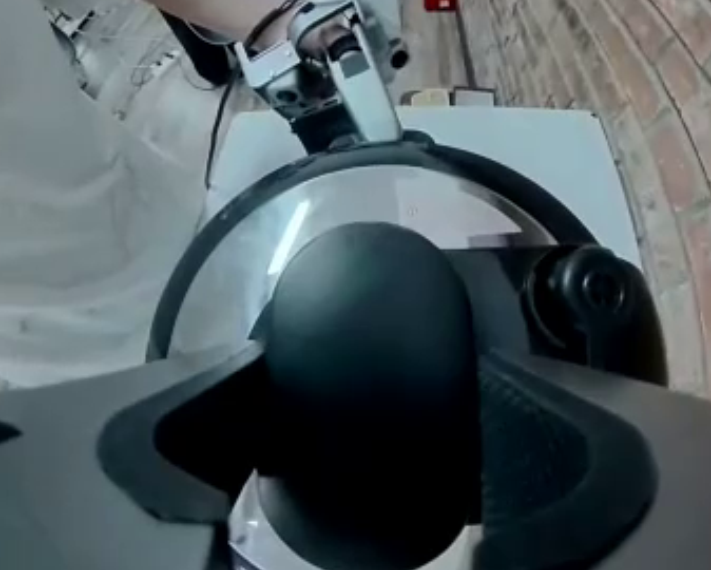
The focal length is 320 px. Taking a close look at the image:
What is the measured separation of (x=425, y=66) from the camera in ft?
4.237

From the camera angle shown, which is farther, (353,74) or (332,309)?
(353,74)

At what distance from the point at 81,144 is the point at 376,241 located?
1.134ft

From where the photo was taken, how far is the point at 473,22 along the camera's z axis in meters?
1.004

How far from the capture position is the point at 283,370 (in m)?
0.104

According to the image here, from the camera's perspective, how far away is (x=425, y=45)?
1.322 metres

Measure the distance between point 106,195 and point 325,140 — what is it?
0.254 metres

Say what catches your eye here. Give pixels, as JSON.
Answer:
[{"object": "black valve knob", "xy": [596, 290]}]

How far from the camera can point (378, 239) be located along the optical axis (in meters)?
0.103

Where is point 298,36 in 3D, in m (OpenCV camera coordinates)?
(-0.044, -0.173, 0.181)

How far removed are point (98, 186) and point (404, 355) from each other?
36.0 centimetres

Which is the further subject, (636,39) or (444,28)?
(444,28)

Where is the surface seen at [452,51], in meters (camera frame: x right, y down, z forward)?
(0.499, -1.157, 1.285)

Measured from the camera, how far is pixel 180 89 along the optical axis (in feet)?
4.835

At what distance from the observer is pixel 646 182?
0.964 ft

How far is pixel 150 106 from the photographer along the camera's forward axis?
148.9 cm

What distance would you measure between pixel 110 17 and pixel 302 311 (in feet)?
12.291

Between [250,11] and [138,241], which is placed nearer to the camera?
[250,11]
